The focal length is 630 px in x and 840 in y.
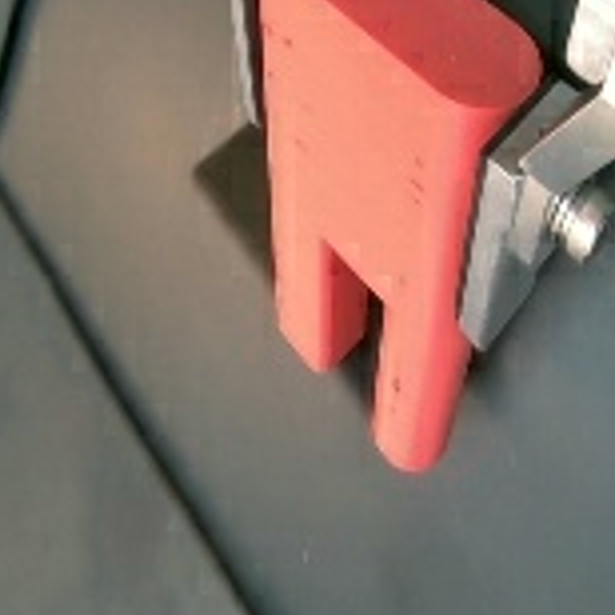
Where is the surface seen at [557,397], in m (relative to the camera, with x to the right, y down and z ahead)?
(0.088, 0.024, 0.213)

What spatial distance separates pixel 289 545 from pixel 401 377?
0.144 m

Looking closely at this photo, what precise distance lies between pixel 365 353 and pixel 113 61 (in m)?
0.191

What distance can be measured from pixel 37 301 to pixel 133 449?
0.090m

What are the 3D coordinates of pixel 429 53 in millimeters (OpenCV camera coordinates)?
(23, -36, 117)

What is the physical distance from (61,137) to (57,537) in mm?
160

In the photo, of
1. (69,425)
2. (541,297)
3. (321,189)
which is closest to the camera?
(321,189)

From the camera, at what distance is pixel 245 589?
306mm

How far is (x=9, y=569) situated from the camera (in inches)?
12.09

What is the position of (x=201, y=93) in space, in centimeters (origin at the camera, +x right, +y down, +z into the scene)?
(-4.9, -7.4, 29.2)

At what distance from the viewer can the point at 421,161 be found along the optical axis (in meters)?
0.122

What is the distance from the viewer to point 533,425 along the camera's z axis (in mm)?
219

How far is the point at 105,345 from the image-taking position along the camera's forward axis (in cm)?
34.7

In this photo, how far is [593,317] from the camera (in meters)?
0.204

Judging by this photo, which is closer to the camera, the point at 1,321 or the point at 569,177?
the point at 569,177

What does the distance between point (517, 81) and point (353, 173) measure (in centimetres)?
4.1

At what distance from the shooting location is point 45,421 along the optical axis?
1.089ft

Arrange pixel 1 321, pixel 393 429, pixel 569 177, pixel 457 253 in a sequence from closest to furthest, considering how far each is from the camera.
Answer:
1. pixel 569 177
2. pixel 457 253
3. pixel 393 429
4. pixel 1 321

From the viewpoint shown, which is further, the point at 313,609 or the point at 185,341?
the point at 185,341

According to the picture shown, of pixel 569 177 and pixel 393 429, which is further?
pixel 393 429

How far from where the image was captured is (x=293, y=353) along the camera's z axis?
0.276m

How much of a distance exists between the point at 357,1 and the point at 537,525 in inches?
6.33

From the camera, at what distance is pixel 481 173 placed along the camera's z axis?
0.383ft
